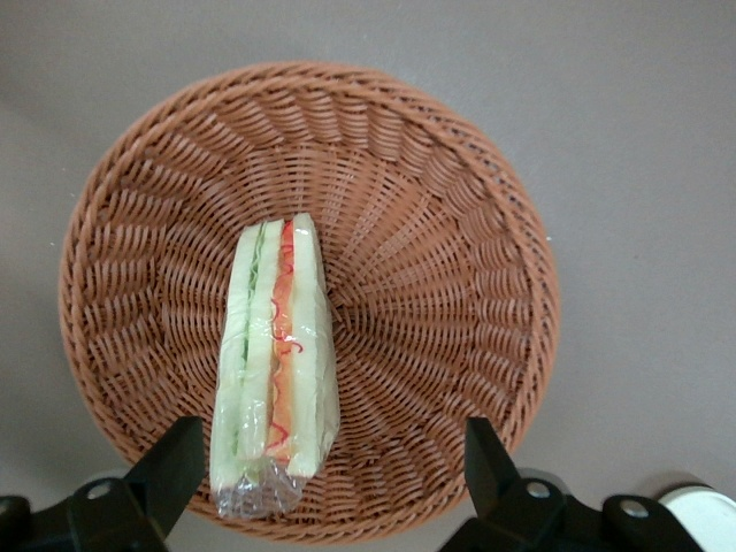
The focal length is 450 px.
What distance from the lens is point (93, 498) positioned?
101mm

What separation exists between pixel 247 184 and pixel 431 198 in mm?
119

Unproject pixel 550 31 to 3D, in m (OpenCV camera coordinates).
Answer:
(0.111, -0.156, 0.275)

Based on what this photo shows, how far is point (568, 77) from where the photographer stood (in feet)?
0.919

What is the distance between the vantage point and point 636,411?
12.73 inches

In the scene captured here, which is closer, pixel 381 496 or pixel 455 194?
pixel 455 194

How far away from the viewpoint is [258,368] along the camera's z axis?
0.218 metres

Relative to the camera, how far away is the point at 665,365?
0.316 m

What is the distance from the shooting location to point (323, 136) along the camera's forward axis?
0.277m

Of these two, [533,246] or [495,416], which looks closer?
[533,246]

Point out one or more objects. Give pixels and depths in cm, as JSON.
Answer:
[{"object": "sandwich", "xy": [275, 368], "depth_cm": 21.8}]

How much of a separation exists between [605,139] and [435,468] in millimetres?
241

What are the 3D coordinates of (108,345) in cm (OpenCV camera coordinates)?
(-16.7, 4.0, 28.2)

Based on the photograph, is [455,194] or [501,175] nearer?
[501,175]

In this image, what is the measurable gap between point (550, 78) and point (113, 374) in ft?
1.100

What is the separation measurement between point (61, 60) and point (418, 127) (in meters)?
0.237

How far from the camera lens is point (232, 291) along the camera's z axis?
0.248 metres

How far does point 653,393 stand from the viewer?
0.320 meters
